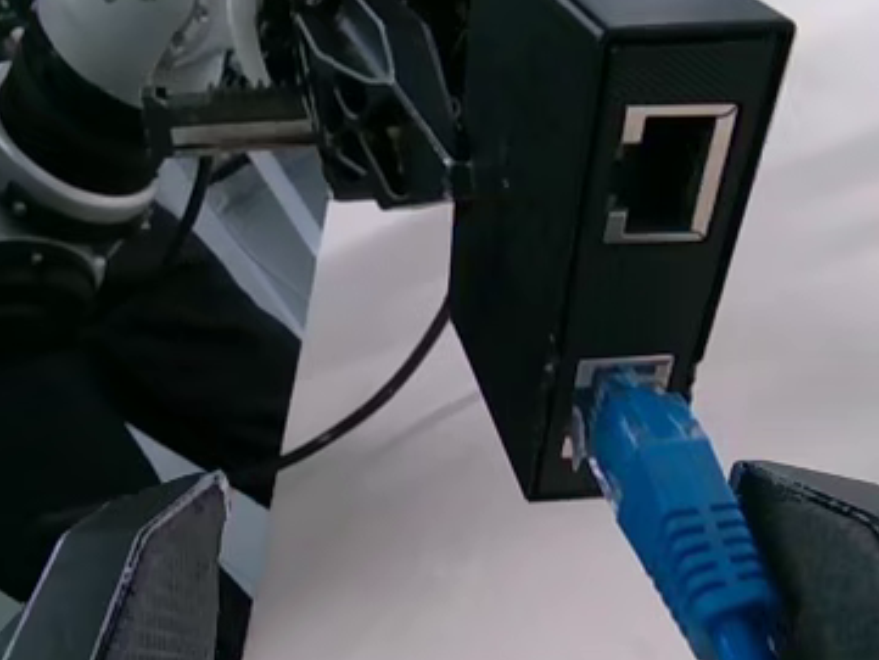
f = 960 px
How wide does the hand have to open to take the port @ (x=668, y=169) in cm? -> 1.1
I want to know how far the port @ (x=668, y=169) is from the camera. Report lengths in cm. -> 9.8
